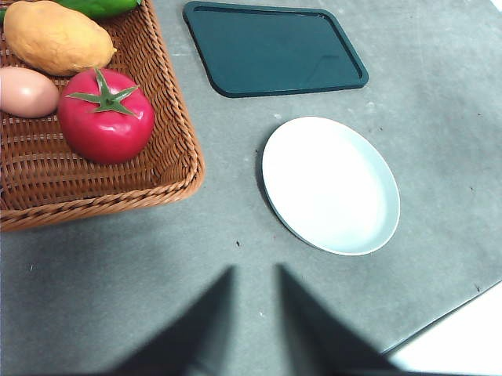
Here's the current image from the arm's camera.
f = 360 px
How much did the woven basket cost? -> I can't tell the basket's price from a photo.
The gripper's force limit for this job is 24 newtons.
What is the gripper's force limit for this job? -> The force limit is 24 newtons.
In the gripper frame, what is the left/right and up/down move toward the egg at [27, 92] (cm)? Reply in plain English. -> 20.0 cm left and 4.1 cm up to line up with the egg at [27, 92].
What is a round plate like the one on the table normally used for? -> It is normally used for serving or holding food.
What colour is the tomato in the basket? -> Red with a green stem
